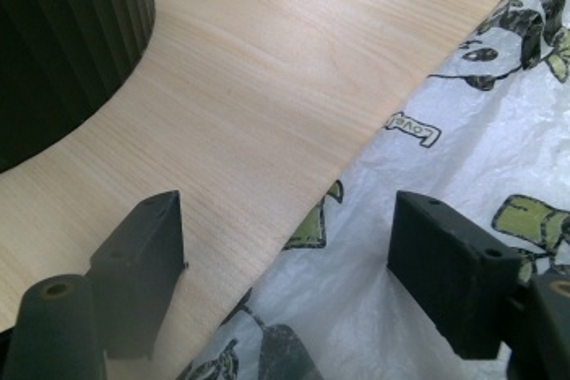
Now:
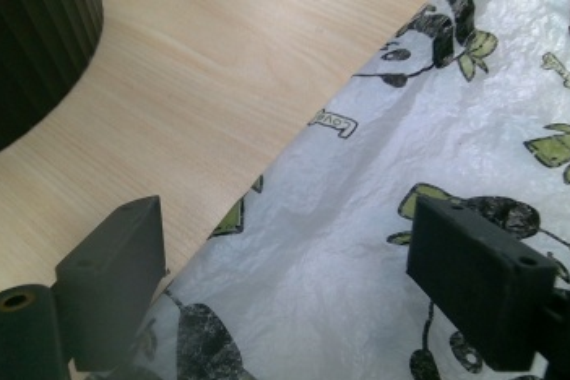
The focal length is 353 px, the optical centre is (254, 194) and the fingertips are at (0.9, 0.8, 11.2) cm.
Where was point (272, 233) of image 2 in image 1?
[352, 249]
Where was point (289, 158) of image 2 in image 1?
[366, 165]
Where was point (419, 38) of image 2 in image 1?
[506, 36]
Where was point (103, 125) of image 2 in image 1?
[158, 121]
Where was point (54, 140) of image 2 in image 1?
[106, 136]
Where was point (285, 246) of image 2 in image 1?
[365, 264]
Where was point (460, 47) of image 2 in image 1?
[547, 47]
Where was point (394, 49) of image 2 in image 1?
[477, 48]
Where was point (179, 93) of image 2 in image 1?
[239, 89]
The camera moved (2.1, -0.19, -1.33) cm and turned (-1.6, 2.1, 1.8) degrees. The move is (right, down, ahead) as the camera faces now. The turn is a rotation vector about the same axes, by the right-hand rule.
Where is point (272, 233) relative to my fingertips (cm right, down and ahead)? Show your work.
In image 1: (352, 249)
Lens distortion: small
With the camera's turn undone = (352, 249) rotated by (1.6, -2.1, -1.8) degrees = (339, 236)
Disparity in x = 339 − 272 = 67 px
Pixels from centre = 339 − 254 = 85 px
Depth = (focal length × move right − pixels from centre × move ahead) / disparity = (353 × 2.1 − 85 × (-1.33)) / 67 = (741.3 − (-113.05)) / 67 = 854.35 / 67 = 12.8 cm
Right of the camera = (x − centre x) × depth / focal length = (272 − 254) × 12.8 / 353 = 0.7 cm
Down from the camera = (y − centre y) × depth / focal length = (233 − 194) × 12.8 / 353 = 1.4 cm
Offset = (right, down, depth) − fingertips = (0.7, 1.4, 12.8) − (0.9, 0.8, 11.2) = (-0.2, 0.6, 1.6) cm
Between the fingers? maybe
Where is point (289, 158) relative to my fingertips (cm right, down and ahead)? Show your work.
In image 1: (366, 165)
Lens distortion: small
With the camera's turn undone = (366, 165) rotated by (1.6, -2.1, -1.8) degrees = (351, 152)
Disparity in x = 351 − 289 = 62 px
Pixels from centre = 351 − 254 = 97 px
Depth = (focal length × move right − pixels from centre × move ahead) / disparity = (353 × 2.1 − 97 × (-1.33)) / 62 = (741.3 − (-129.01)) / 62 = 870.31 / 62 = 14.0 cm
Right of the camera = (x − centre x) × depth / focal length = (289 − 254) × 14.0 / 353 = 1.4 cm
Down from the camera = (y − centre y) × depth / focal length = (158 − 194) × 14.0 / 353 = -1.4 cm
Offset = (right, down, depth) − fingertips = (1.4, -1.4, 14.0) − (0.9, 0.8, 11.2) = (0.5, -2.2, 2.8) cm
Between the fingers? no
